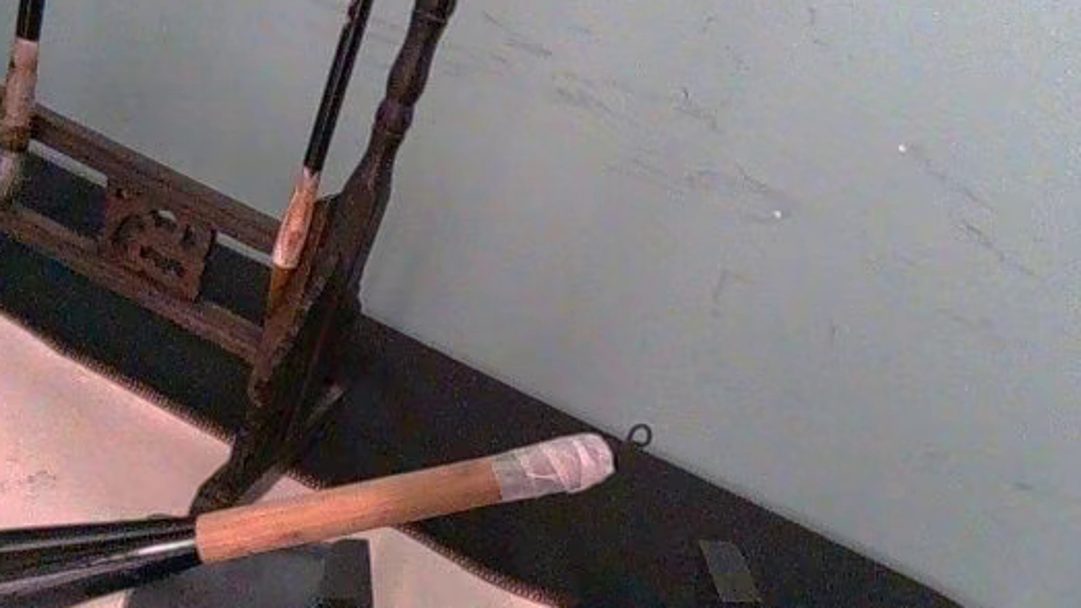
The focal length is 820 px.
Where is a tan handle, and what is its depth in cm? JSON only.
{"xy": [569, 464], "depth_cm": 22.8}
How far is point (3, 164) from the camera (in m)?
0.31
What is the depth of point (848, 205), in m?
0.40
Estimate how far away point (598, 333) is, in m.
0.46
